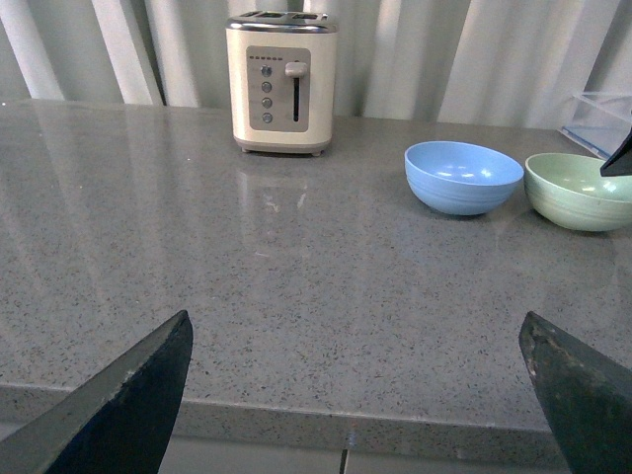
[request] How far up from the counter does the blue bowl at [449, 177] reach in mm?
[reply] 57 mm
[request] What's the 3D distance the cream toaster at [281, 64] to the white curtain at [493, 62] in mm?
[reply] 460 mm
